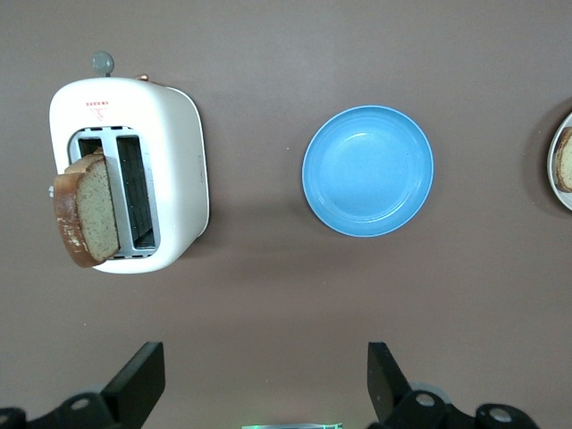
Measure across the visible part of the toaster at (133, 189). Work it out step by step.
Actual size ≈ 21.6 cm
Edge pixels: (119, 78), (145, 272)
Apparent size = √((145 − 119)² + (272 − 78)²) = 196 px
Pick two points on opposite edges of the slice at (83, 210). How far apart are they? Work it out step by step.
Actual size ≈ 10.5 cm
Edge pixels: (76, 162), (93, 265)
Apparent size = √((93 − 76)² + (265 − 162)²) = 104 px
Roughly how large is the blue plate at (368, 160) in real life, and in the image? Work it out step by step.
Actual size ≈ 19.8 cm
Edge pixels: (367, 105), (367, 236)
Apparent size = 236 − 105 = 131 px
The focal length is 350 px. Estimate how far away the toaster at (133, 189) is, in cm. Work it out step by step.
Depth = focal length × actual size ÷ apparent size = 350 × 21.6 ÷ 196 = 38.6 cm
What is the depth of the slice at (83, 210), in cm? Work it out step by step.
Depth = focal length × actual size ÷ apparent size = 350 × 10.5 ÷ 104 = 35.3 cm
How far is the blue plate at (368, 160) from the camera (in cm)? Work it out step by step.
Depth = focal length × actual size ÷ apparent size = 350 × 19.8 ÷ 131 = 52.9 cm
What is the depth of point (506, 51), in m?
0.499
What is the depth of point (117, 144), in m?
0.378
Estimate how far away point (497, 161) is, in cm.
53.9
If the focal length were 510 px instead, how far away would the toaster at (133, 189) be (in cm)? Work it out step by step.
Depth = focal length × actual size ÷ apparent size = 510 × 21.6 ÷ 196 = 56.2 cm
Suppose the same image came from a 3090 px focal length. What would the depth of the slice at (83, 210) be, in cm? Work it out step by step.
Depth = focal length × actual size ÷ apparent size = 3090 × 10.5 ÷ 104 = 312.0 cm
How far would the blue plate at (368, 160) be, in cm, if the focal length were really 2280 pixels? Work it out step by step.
Depth = focal length × actual size ÷ apparent size = 2280 × 19.8 ÷ 131 = 344.6 cm
